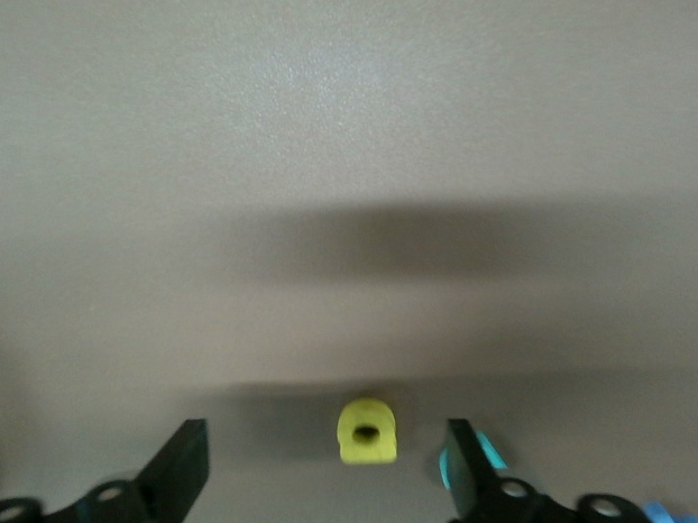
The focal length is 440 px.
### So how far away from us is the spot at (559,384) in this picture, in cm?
17.4 centimeters

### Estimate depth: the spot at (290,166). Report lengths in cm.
16.5 centimeters

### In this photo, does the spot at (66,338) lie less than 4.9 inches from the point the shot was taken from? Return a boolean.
false

